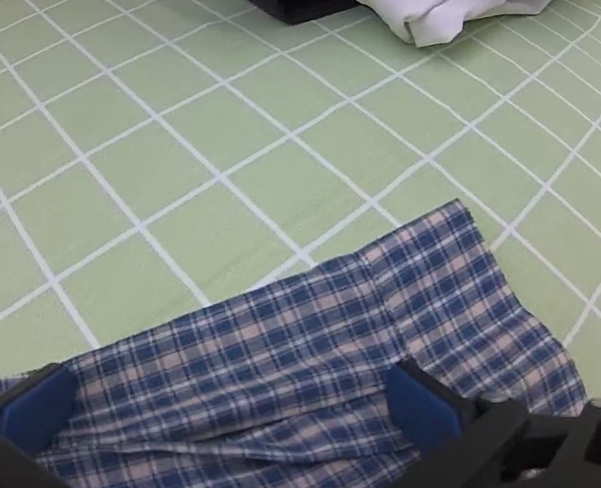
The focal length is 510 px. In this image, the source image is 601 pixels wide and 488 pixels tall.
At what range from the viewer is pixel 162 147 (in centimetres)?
20.6

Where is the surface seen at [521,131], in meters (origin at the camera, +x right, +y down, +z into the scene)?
(0.113, -0.056, 0.237)

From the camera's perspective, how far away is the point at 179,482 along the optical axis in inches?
4.84

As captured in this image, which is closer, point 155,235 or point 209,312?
point 209,312

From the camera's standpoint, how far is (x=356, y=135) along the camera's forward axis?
22.1cm

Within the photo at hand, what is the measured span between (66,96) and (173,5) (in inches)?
3.78

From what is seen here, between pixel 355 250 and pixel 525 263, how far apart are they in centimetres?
7.6

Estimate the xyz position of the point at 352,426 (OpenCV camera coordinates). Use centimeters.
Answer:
(1.5, 5.0, 13.5)

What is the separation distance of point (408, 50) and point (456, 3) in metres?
0.039

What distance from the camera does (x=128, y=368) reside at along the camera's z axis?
0.449 ft

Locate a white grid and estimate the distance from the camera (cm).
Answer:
[100, 154], 20.1 cm

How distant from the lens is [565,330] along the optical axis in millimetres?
176

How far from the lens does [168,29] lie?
0.257m

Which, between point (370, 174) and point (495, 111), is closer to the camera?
point (370, 174)

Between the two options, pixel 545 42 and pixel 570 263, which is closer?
pixel 570 263

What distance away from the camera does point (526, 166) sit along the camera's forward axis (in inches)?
8.78

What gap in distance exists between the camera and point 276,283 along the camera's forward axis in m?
0.156

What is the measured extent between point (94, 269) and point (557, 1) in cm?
38.6
